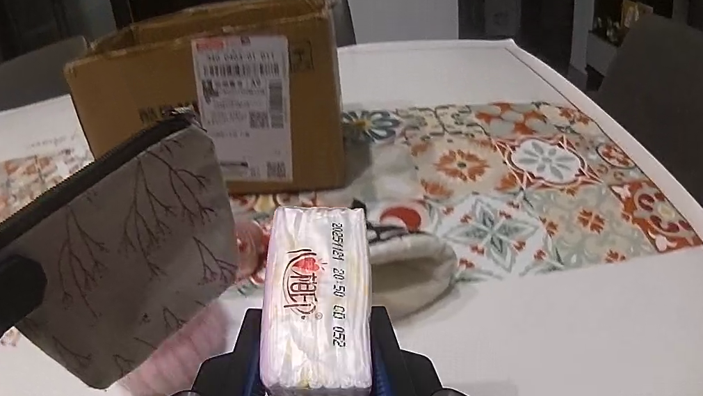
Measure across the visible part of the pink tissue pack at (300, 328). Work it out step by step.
Real size: about 2.4 cm
Edges: (261, 328), (370, 328)
Size in pixels = 370 - 261 = 109 px
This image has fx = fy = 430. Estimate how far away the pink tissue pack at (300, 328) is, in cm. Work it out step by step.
Depth = focal length * real size / size in pixels = 430 * 2.4 / 109 = 9.5 cm
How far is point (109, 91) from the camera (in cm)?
32.4
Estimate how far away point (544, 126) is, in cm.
43.5
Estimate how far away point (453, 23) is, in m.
1.447
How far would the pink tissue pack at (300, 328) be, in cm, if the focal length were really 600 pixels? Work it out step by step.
Depth = focal length * real size / size in pixels = 600 * 2.4 / 109 = 13.2 cm
